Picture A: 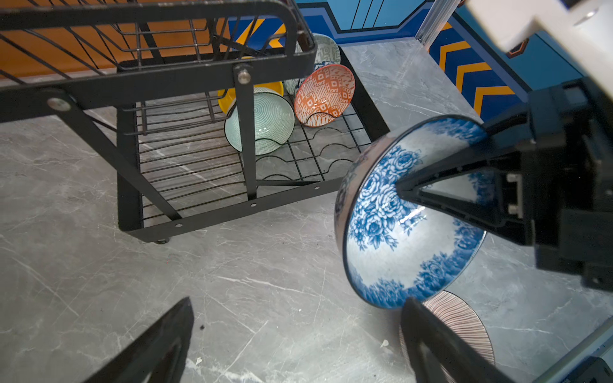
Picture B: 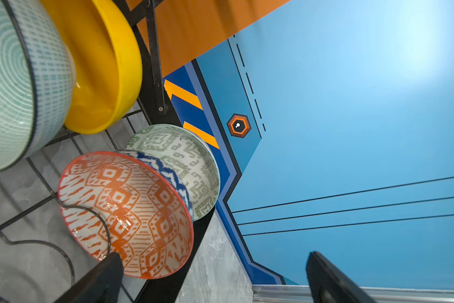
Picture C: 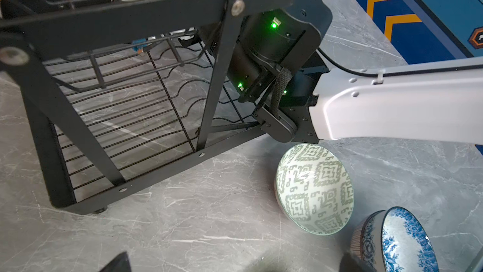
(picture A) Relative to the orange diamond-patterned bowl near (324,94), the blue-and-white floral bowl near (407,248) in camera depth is closer.
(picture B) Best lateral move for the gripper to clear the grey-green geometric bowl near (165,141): right.
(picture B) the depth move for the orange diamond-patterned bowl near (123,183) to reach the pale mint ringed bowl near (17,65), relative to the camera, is closer
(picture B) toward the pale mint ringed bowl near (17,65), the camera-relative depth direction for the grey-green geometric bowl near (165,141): closer
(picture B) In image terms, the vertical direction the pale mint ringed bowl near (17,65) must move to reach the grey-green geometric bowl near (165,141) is down.
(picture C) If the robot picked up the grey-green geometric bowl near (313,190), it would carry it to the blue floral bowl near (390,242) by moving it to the right in the frame.
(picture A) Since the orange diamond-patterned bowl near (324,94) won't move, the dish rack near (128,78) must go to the right in the image to meet it.
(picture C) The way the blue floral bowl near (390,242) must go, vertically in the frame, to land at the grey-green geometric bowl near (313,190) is up.
